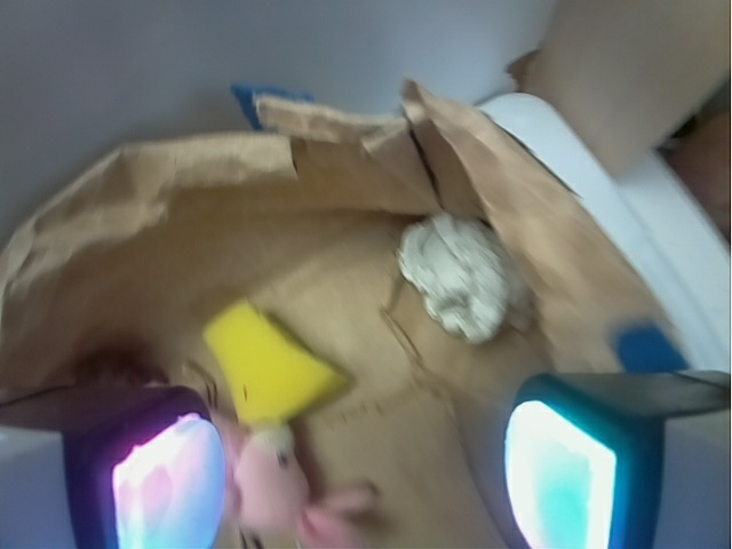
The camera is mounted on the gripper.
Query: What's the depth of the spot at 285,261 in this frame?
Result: 7.6 inches.
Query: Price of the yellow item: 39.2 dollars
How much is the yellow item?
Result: The yellow item costs 39.2 dollars.
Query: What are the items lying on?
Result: Brown paper, like an open bag
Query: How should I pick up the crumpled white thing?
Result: Grip it gently around its sides so it isn't squashed further.
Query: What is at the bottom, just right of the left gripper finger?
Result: A pink toy-like object
